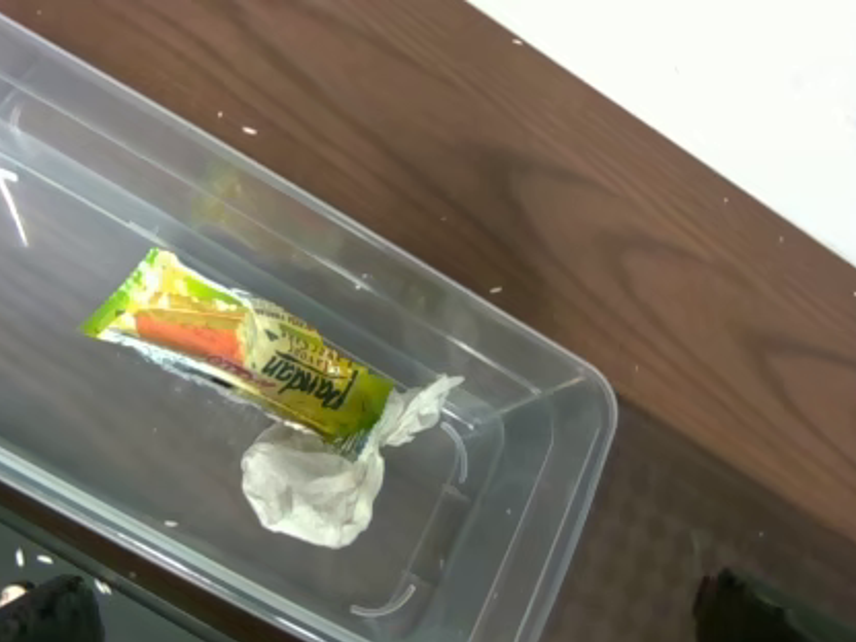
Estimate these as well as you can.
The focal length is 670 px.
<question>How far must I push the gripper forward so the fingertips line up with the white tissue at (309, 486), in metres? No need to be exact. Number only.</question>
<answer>0.16</answer>
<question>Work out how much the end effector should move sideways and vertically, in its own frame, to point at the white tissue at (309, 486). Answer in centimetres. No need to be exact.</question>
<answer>left: 4; down: 10</answer>
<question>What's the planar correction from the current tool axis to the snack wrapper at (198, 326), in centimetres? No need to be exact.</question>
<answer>left: 9; down: 4</answer>
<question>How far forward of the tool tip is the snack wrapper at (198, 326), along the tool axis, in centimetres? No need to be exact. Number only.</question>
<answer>21</answer>
